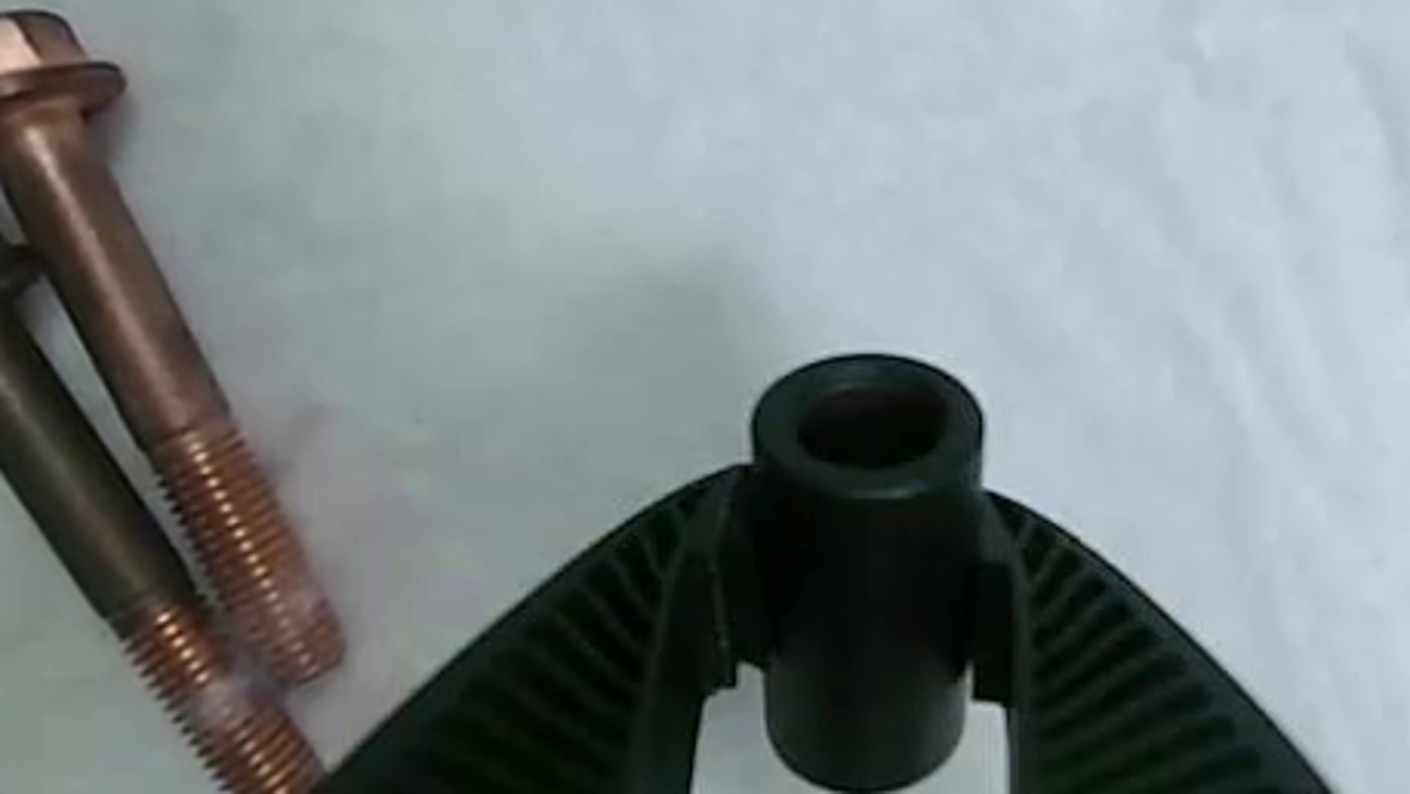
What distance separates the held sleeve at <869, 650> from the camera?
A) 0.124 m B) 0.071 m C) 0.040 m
A) 0.124 m
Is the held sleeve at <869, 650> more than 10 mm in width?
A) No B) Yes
B) Yes
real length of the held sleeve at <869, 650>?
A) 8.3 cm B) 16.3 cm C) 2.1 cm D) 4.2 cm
D) 4.2 cm
